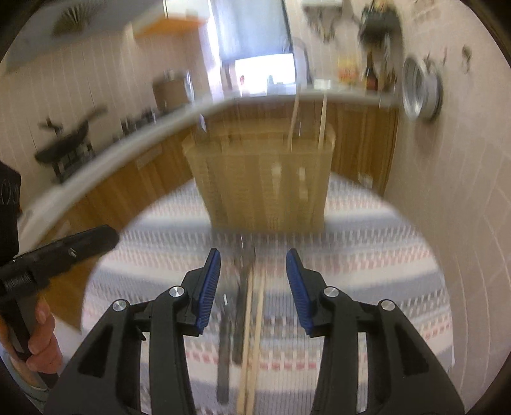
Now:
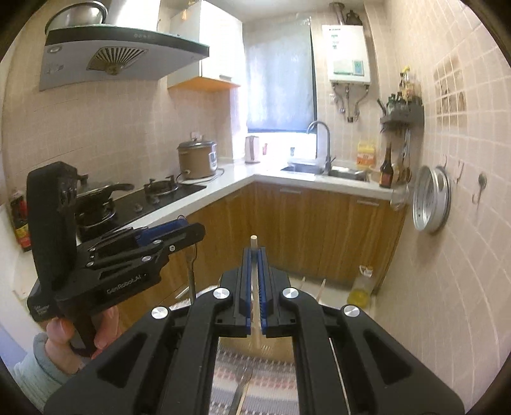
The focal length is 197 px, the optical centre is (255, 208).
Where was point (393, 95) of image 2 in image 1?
[366, 8]
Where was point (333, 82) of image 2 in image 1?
[304, 7]
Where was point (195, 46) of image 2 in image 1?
out of view
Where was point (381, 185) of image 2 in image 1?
[367, 92]
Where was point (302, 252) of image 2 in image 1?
hidden
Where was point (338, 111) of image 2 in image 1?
[313, 33]
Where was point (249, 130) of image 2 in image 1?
[223, 61]
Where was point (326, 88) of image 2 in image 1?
[298, 14]
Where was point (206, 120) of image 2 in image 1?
[177, 60]
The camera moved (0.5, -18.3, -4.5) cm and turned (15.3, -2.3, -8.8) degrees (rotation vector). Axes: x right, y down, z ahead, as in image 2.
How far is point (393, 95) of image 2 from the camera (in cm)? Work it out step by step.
Match in image 1: (366, 8)
Lens distortion: too large to triangulate
Depth ≈ 71.9 cm
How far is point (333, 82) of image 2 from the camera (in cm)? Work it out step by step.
Match in image 1: (304, 7)
Lens distortion: too large to triangulate
Depth ≈ 124.8 cm
